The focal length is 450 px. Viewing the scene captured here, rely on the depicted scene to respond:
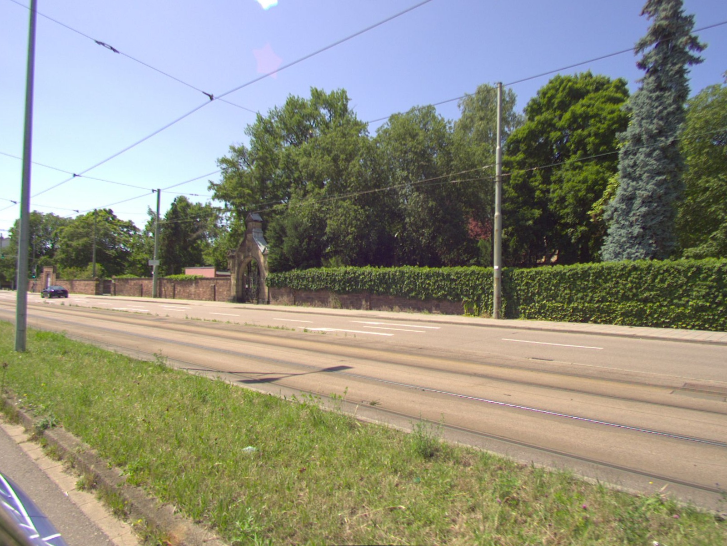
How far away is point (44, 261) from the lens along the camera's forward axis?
79054 millimetres

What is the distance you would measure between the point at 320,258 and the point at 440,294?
12360 millimetres

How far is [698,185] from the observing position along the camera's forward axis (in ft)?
76.1

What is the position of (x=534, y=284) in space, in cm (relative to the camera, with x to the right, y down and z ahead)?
(747, 50, 1968)

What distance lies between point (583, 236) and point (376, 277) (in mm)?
18409

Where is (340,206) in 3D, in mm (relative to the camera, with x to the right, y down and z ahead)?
(-1757, -4919, 34414)

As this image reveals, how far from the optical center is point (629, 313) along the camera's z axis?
17091mm

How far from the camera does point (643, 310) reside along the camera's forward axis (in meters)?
16.8

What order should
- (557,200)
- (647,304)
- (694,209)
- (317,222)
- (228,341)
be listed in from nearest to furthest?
(228,341) < (647,304) < (694,209) < (317,222) < (557,200)

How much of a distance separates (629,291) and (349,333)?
10.9 metres

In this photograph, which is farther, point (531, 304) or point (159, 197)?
point (159, 197)

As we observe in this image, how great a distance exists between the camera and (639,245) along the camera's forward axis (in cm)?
1818

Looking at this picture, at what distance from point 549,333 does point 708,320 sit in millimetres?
5878

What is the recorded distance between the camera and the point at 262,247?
3381cm

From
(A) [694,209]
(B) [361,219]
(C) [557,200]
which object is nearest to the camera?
(A) [694,209]

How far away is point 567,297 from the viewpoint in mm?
18698

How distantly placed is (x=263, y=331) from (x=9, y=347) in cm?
764

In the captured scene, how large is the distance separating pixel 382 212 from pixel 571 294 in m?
16.3

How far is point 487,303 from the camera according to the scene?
69.4 ft

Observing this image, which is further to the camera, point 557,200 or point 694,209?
point 557,200

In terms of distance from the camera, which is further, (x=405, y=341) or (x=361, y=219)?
(x=361, y=219)

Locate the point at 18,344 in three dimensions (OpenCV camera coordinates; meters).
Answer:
(-6.62, 1.33, 8.87)

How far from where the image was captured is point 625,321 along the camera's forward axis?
17137 mm
